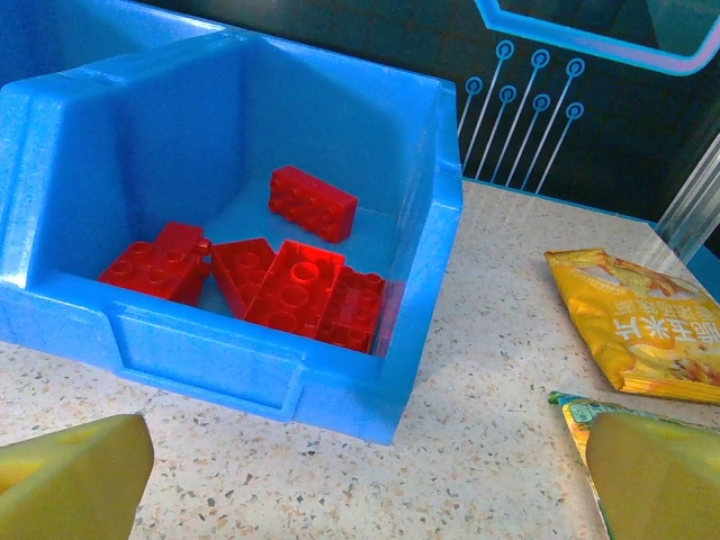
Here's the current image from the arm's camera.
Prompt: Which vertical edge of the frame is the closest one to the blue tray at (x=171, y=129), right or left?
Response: left

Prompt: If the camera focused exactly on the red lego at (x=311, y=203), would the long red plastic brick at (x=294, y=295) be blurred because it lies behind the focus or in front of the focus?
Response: in front of the focus

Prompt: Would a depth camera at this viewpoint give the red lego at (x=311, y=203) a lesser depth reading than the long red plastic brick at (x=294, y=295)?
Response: no

